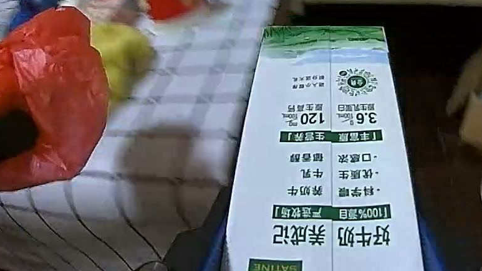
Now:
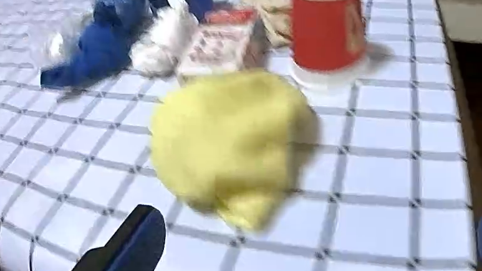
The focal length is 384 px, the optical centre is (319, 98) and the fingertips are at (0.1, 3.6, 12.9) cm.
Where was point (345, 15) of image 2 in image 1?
out of view
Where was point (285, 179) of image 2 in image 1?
[119, 91]
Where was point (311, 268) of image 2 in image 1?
[121, 142]
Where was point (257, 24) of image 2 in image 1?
out of view
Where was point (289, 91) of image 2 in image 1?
[133, 35]
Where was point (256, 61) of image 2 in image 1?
[127, 23]
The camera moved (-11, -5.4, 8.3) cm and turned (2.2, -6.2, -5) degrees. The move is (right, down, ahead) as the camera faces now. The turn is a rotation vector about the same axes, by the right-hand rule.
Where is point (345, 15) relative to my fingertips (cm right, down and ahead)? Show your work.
Same point in image 1: out of view, so can't triangulate
Estimated depth ≈ 27.3 cm
Right of the camera = (x − centre x) × depth ÷ focal length = (345 − 319) × 27.3 ÷ 384 = 1.8 cm
Down from the camera = (y − centre y) × depth ÷ focal length = (15 − 98) × 27.3 ÷ 384 = -5.9 cm
From the fingertips = (right, down, depth) − fingertips = (1.8, -5.9, 27.3) − (0.1, 3.6, 12.9) = (1.7, -9.5, 14.4) cm
If I closed now, would that point be between the fingertips? no
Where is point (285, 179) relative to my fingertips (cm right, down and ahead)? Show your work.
Same point in image 1: (119, 91)
Lens distortion: too large to triangulate
Estimated depth ≈ 21.1 cm
Right of the camera ≈ -1.9 cm
Down from the camera ≈ 4.6 cm
From the fingertips = (right, down, depth) − fingertips = (-1.9, 4.6, 21.1) − (0.1, 3.6, 12.9) = (-2.0, 1.0, 8.2) cm
If I closed now, would that point be between the fingertips? no
